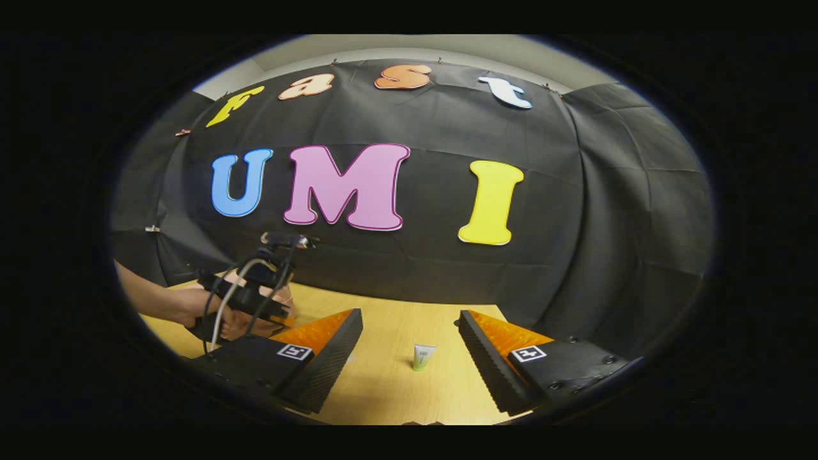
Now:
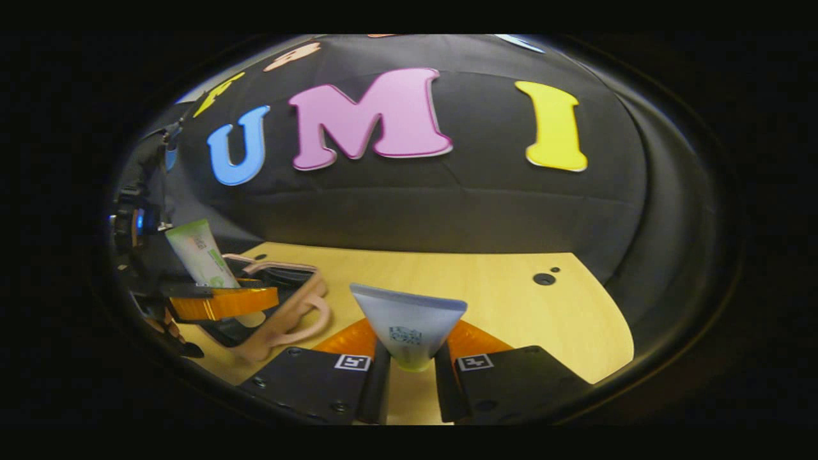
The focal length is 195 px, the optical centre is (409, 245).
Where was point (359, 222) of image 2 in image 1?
[326, 269]
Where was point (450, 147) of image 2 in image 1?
[400, 225]
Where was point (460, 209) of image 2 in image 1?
[402, 270]
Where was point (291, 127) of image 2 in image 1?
[287, 181]
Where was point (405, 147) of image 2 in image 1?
[368, 222]
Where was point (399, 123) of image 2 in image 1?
[368, 200]
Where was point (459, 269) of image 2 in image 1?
[397, 314]
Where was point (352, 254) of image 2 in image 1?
[318, 293]
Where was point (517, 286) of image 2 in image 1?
[441, 329]
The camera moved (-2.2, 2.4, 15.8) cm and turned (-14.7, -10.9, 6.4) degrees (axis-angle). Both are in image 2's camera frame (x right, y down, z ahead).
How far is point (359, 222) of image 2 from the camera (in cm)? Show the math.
Same point in image 1: (326, 269)
Lens distortion: small
With the camera's turn undone = (326, 269) rotated by (14.7, 10.9, -6.4) degrees = (368, 225)
Shift in x = 368 - 359 = 9 px, too small to triangulate
Depth ~ 49.4 cm
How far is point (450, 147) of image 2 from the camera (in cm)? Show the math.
Same point in image 1: (400, 225)
Lens distortion: too large to triangulate
Depth ~ 33.9 cm
